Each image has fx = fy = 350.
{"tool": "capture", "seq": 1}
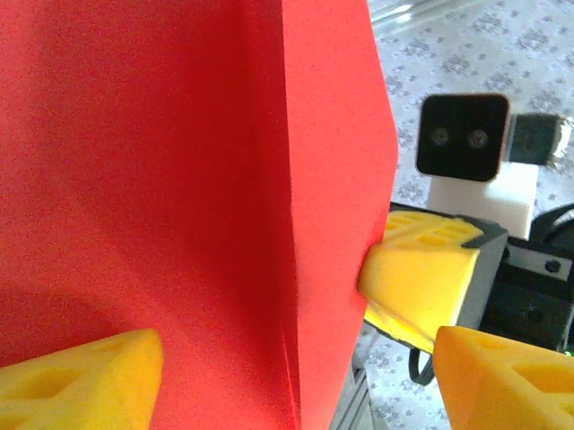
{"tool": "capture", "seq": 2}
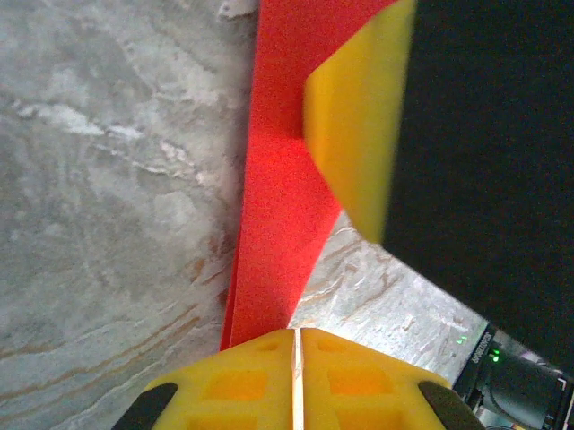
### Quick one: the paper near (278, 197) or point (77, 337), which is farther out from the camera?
the paper near (278, 197)

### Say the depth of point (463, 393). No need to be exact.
318 mm

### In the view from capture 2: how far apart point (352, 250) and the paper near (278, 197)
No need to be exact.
49 mm

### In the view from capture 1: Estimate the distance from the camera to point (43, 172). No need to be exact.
79 mm

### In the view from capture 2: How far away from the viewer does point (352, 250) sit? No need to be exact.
124 mm

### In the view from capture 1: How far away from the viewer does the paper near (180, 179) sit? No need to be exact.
95 mm

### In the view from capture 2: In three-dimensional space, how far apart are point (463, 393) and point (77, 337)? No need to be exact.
352 mm

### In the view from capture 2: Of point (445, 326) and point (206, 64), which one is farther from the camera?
point (445, 326)

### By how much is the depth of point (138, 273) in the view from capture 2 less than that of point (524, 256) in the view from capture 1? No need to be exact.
90 mm

